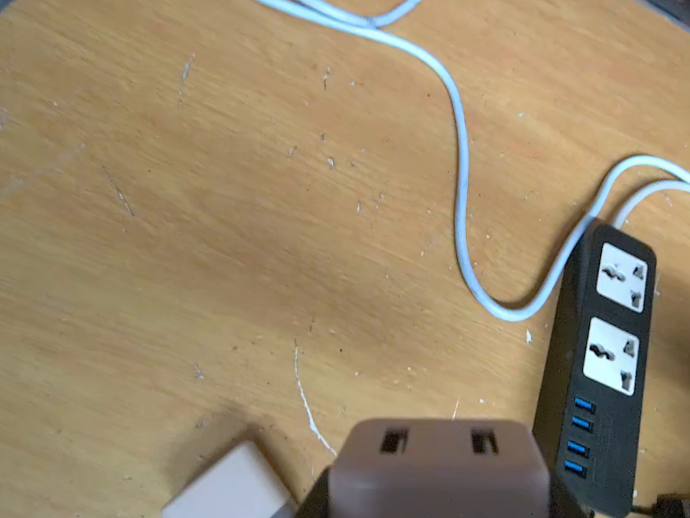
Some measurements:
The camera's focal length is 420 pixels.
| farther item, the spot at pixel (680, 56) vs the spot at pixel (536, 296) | the spot at pixel (680, 56) |
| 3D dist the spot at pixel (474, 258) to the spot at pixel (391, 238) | 2.2 in |
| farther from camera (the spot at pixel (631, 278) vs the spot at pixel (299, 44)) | the spot at pixel (299, 44) |
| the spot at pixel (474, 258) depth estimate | 10.6 in |
